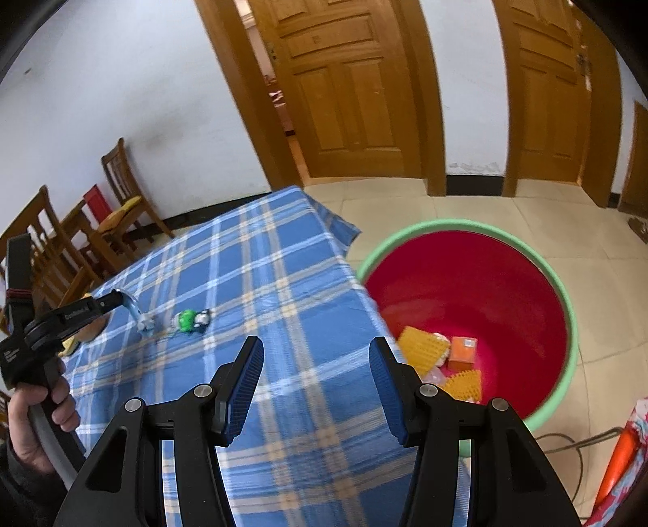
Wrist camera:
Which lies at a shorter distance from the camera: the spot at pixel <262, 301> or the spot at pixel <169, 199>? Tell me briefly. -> Going with the spot at pixel <262, 301>.
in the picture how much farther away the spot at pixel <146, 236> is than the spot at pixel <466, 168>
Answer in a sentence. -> Depth difference is 79.0 cm.
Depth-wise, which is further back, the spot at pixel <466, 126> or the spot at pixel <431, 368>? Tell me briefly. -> the spot at pixel <466, 126>
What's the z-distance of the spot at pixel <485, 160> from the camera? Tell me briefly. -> Close to 96.6 cm.
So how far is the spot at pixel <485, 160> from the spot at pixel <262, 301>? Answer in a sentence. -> That's roughly 131.7 cm.
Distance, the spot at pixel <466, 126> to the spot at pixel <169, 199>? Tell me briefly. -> About 196.5 cm.
